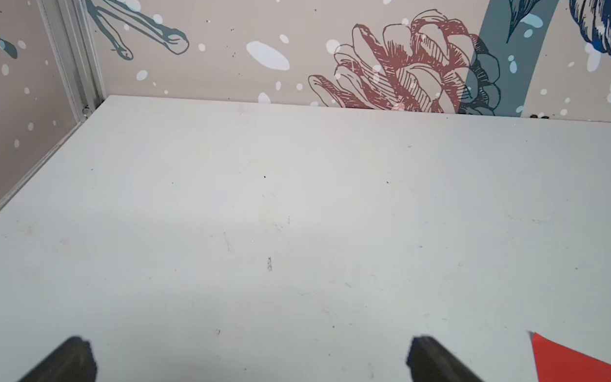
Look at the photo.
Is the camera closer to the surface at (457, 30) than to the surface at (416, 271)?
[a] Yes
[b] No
b
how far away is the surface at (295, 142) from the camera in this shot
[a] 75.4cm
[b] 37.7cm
b
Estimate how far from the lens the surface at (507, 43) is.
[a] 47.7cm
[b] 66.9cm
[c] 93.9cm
a
